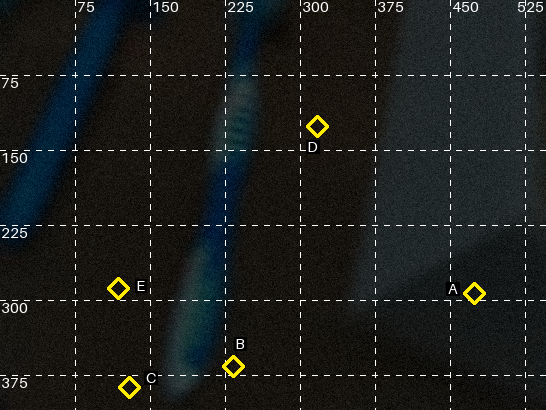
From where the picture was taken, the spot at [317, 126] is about 35.6 cm away.
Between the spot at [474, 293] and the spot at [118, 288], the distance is 11.7 cm.
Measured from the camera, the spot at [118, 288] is 29.0 cm away.
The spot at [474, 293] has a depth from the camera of 28.8 cm.
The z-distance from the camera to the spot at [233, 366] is 29.8 cm.
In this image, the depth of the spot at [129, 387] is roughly 28.0 cm.
